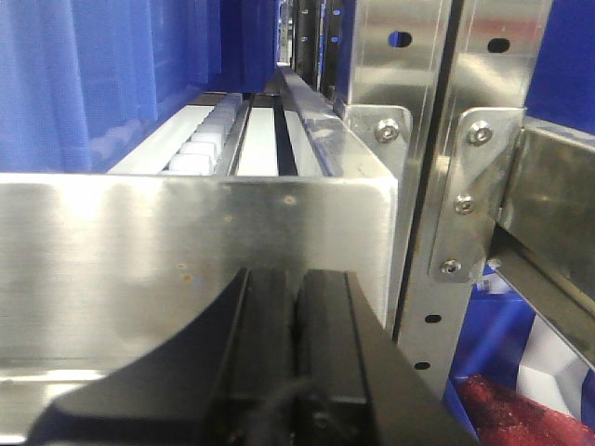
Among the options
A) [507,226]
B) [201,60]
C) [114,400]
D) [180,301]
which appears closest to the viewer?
[114,400]

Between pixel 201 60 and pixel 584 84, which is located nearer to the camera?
pixel 584 84

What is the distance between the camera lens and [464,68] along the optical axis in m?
0.257

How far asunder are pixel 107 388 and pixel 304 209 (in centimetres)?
6.5

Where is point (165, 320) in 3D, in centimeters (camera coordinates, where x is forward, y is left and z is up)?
(12.7, 3.3, -3.3)

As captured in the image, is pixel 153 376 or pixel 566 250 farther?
pixel 566 250

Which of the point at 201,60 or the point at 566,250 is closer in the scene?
the point at 566,250

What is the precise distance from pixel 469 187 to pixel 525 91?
6.6 cm

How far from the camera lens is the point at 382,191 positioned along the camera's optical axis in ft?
0.394

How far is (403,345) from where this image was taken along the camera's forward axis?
13.72 inches

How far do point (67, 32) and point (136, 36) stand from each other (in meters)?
0.092

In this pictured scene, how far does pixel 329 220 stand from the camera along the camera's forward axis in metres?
0.119

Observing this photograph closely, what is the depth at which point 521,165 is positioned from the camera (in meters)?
0.277

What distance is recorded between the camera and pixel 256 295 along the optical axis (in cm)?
10.5

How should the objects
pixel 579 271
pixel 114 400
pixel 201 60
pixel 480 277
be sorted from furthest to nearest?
pixel 201 60
pixel 480 277
pixel 579 271
pixel 114 400

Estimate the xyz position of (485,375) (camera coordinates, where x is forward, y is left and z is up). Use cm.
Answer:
(89.2, -38.5, -33.7)

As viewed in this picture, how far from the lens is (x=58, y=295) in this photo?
0.134 meters

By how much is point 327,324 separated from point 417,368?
0.993ft

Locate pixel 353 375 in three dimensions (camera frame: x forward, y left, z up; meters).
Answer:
(0.076, -0.011, -0.029)

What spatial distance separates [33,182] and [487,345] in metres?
0.920

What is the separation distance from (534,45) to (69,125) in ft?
0.790

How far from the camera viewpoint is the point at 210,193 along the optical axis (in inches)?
4.52

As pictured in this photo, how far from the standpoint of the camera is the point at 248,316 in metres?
0.095
